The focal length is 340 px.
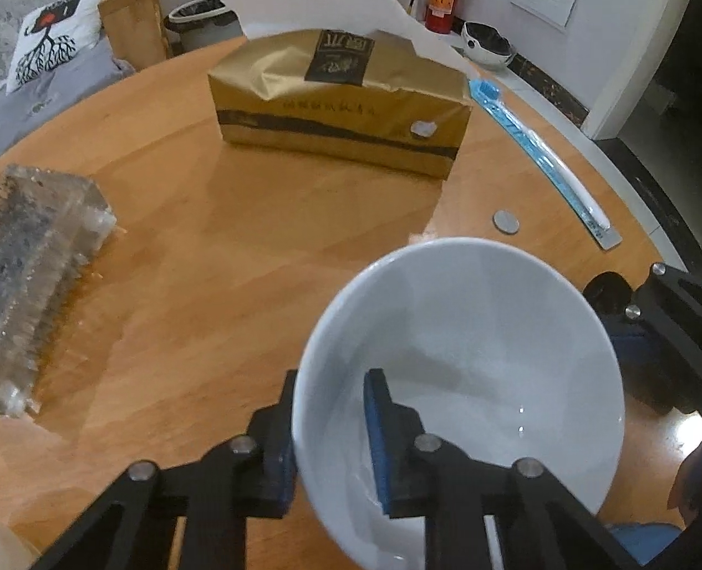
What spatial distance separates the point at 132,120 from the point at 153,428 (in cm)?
27.0

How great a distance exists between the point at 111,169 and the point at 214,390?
0.662ft

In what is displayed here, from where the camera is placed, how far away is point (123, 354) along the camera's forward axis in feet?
0.496

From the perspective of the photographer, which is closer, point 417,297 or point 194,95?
point 417,297

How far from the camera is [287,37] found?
169 millimetres

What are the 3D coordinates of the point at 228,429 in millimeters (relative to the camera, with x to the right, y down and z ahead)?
(-57, 67, 141)

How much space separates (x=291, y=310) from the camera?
17.0 cm

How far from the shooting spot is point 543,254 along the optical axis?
0.199 metres

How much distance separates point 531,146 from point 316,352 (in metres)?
0.263

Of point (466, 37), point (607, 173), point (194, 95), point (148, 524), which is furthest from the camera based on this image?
point (466, 37)

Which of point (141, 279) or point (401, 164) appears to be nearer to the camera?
point (141, 279)

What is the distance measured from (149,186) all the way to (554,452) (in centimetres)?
28.4

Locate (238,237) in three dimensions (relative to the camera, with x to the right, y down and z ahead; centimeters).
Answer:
(-6.5, -2.8, 18.8)

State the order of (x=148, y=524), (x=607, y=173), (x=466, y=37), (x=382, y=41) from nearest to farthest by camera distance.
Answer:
(x=148, y=524), (x=382, y=41), (x=607, y=173), (x=466, y=37)

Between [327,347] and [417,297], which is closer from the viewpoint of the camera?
[327,347]

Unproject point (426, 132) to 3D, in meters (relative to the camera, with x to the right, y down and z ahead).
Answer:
(0.045, -0.089, 0.181)

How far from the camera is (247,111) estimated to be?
0.611ft

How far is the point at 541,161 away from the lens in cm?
23.9

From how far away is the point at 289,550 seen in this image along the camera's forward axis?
0.116 meters

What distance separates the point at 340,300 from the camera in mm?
106

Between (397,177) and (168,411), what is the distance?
0.638 feet

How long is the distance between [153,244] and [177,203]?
33 millimetres

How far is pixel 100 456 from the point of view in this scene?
124mm
